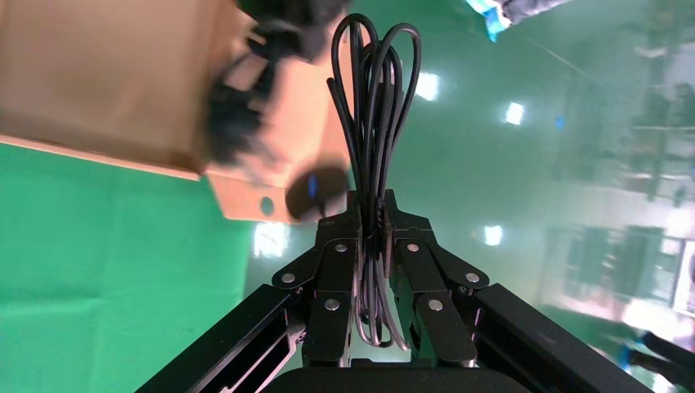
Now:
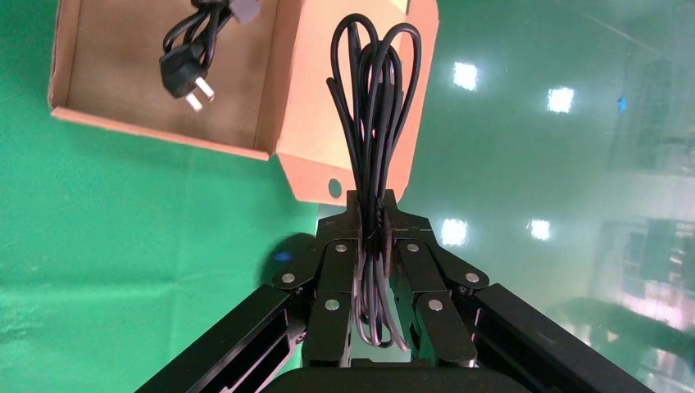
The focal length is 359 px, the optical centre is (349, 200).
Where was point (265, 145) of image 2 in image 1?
[194, 165]
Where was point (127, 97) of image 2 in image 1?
[48, 117]
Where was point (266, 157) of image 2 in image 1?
[196, 177]
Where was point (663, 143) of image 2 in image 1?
[599, 158]
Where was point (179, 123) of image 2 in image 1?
[105, 142]
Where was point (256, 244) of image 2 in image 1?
[187, 259]
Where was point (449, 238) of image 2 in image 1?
hidden
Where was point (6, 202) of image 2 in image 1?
out of view
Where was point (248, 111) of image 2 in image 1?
[179, 131]
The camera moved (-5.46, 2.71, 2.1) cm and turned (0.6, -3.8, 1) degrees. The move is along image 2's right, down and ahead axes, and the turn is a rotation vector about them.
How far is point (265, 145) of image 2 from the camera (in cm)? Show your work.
Match in image 1: (194, 165)
Lens distortion: small
Without the rotation = (194, 165) rotated by (-0.6, 3.8, -1) degrees = (221, 172)
Disparity in x = 221 - 265 = -44 px
Pixels from centre = 221 - 349 = -128 px
Depth = (focal length × move right - pixels from centre × move ahead) / disparity = (359 × (-5.46) - (-128) × 2.1) / (-44) = (-1960.14 - (-268.8)) / (-44) = -1691.34 / (-44) = 38.4 cm
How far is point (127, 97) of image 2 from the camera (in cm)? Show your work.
Match in image 1: (48, 117)
Lens distortion: small
Without the rotation = (48, 117) rotated by (-0.6, 3.8, -1) degrees = (86, 130)
Disparity in x = 86 - 127 = -41 px
Pixels from centre = 86 - 349 = -263 px
Depth = (focal length × move right - pixels from centre × move ahead) / disparity = (359 × (-5.46) - (-263) × 2.1) / (-41) = (-1960.14 - (-552.3)) / (-41) = -1407.84 / (-41) = 34.3 cm
